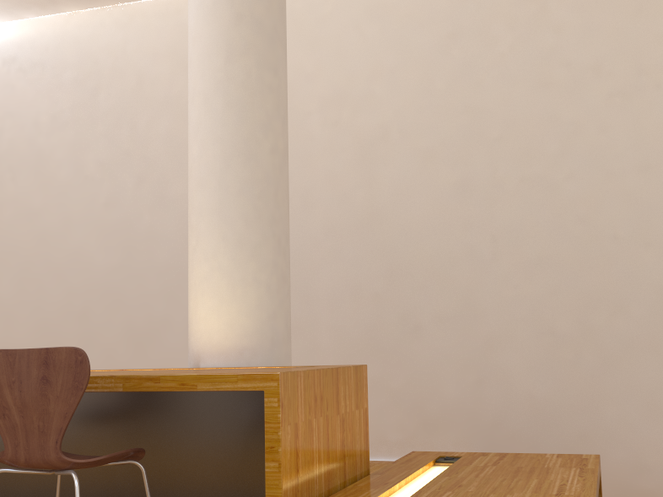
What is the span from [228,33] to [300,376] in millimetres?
1632

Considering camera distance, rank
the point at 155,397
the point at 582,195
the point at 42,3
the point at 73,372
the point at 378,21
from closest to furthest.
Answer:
1. the point at 73,372
2. the point at 155,397
3. the point at 582,195
4. the point at 378,21
5. the point at 42,3

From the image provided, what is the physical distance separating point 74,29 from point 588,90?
12.2ft

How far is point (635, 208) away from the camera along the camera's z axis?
4.11m

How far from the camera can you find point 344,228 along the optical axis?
4.71 m

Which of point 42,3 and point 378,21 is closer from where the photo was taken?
point 378,21

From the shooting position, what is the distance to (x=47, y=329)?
213 inches

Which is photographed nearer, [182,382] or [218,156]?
[182,382]

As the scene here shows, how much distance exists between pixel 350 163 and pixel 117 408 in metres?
2.31

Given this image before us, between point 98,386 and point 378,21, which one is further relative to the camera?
point 378,21

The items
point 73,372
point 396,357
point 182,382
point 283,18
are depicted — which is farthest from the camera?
point 396,357

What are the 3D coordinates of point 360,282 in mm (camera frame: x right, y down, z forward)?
(181, 210, 4629)

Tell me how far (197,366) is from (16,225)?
3.24 m

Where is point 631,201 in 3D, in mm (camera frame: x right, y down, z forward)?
(1674, -264, 4122)

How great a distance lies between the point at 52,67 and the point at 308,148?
220cm

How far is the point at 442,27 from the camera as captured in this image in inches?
183

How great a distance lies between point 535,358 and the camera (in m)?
4.20

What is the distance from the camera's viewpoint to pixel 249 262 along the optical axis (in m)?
3.00

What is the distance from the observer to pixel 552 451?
4.11 metres

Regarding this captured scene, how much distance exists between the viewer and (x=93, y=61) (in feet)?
18.2

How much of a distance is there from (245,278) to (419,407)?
1.85 metres

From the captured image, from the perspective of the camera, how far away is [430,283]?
4.47 metres

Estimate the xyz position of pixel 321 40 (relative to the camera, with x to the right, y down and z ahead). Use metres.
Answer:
(-0.06, -1.36, 4.92)
